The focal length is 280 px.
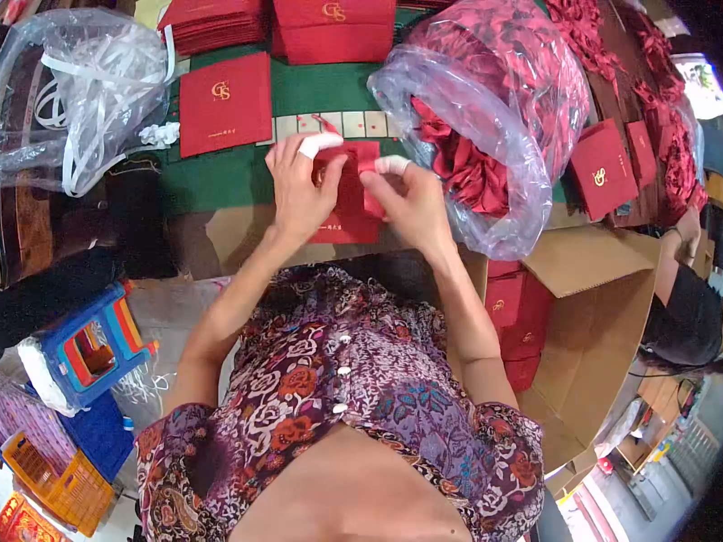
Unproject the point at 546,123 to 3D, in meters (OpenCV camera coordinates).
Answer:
(0.259, -0.196, 0.278)

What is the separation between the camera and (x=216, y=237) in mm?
373

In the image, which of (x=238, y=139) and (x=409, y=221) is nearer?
(x=409, y=221)

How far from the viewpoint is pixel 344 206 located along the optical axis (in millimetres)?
371

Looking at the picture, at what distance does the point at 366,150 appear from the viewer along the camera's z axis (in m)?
0.334

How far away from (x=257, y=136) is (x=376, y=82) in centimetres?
17.9

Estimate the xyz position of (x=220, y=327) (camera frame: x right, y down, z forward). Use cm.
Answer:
(-18.1, 7.4, 32.2)

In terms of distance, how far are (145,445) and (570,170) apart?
2.433 feet

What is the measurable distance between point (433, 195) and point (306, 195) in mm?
135

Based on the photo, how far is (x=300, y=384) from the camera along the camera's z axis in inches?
9.36

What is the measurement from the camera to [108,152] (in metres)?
0.218

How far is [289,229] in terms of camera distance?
304mm

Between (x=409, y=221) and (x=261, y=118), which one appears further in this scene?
(x=261, y=118)

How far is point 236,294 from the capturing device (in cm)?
32.2

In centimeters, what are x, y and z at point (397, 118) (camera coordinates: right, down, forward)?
(5.5, -20.9, 34.2)

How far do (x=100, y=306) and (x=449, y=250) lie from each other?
1046mm

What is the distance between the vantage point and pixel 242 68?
0.958 ft

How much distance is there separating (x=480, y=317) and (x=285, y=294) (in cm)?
31.9

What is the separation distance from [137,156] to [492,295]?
0.806m

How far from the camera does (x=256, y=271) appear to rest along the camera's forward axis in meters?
0.322
